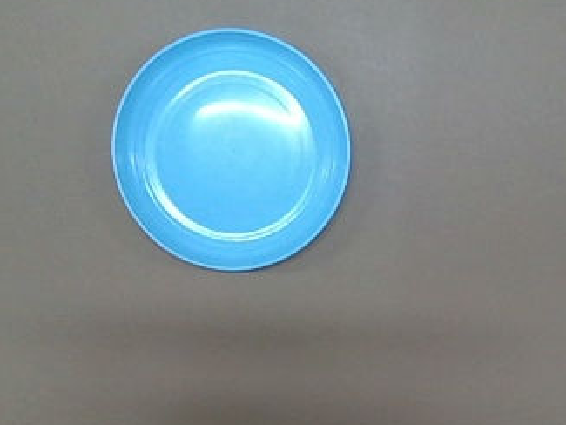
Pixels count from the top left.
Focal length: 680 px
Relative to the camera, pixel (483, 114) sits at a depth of fifty-eight centimetres.
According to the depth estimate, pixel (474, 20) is fifty-eight centimetres from the camera.
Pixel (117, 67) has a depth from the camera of fifty-nine centimetres.
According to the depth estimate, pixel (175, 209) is fifty-nine centimetres from the camera.
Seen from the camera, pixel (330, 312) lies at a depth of sixty centimetres.
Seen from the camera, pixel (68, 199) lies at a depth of fifty-nine centimetres.
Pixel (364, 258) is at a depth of fifty-nine centimetres.
